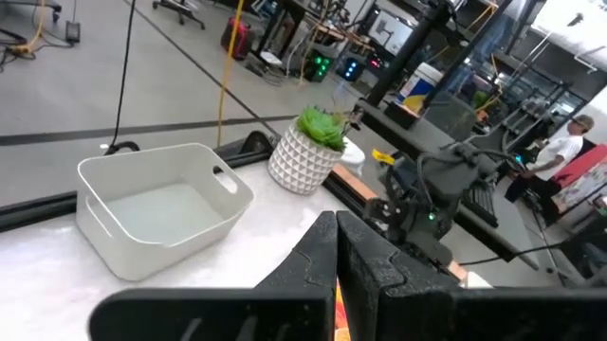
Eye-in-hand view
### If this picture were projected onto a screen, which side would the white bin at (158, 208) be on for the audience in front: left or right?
Left

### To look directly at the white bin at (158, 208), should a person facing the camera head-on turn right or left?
Right

